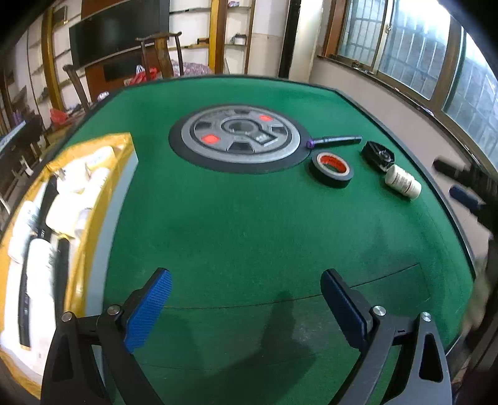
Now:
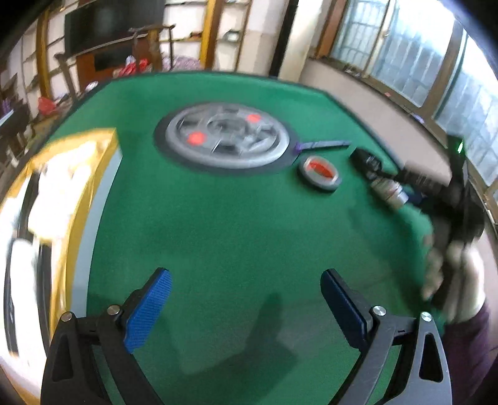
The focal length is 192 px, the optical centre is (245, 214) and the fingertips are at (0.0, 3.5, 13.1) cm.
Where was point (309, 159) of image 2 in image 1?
[321, 154]
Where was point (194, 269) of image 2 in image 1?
[208, 267]
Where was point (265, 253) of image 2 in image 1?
[279, 248]
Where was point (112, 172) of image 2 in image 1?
[129, 173]
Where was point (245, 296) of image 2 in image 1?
[259, 294]
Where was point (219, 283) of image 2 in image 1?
[233, 280]
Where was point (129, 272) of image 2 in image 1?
[146, 269]
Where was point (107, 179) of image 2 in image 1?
[125, 180]
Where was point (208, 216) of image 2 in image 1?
[223, 213]
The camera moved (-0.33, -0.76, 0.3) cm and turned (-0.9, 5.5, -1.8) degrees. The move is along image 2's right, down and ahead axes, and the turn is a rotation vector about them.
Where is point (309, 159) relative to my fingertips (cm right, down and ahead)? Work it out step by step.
In image 1: (321, 154)
Lens distortion: small
With the camera's turn undone = (321, 154) rotated by (0.9, -5.5, 1.8) degrees = (303, 155)
Parallax in x = 303 - 309 = -6 px, too small to triangulate
Depth ~ 24.2 cm
Right of the camera ~ 8.7 cm
Down from the camera ~ -7.6 cm
Offset = (right, down, depth) - fingertips = (8.7, -7.6, 24.2) - (0.0, 3.5, 13.1) = (8.7, -11.1, 11.1) cm
Between the fingers? no
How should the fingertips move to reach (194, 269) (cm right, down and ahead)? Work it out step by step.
In image 1: (208, 267)
Lens distortion: too large to triangulate
Depth ~ 14.8 cm
Right of the camera ~ -4.1 cm
Down from the camera ~ 4.5 cm
Offset = (right, down, depth) - fingertips = (-4.1, 4.5, 14.8) - (0.0, 3.5, 13.1) = (-4.1, 1.0, 1.7) cm
Between the fingers? maybe
